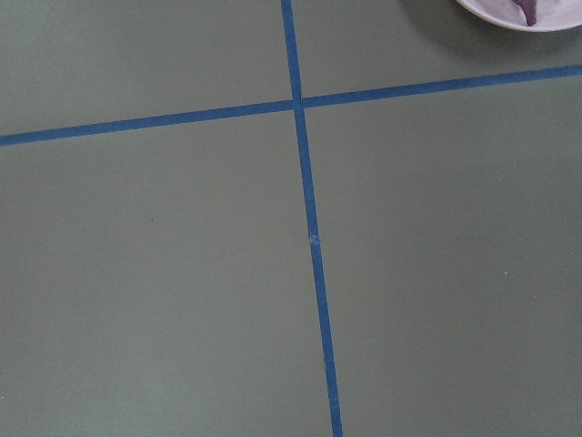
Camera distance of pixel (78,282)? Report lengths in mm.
434 mm.
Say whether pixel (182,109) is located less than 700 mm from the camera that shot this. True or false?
True.
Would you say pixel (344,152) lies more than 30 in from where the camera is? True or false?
False.
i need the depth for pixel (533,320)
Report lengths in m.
0.428 m.
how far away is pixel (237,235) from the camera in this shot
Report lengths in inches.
16.9 in.
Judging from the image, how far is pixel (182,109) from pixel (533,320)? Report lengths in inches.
16.3 in.
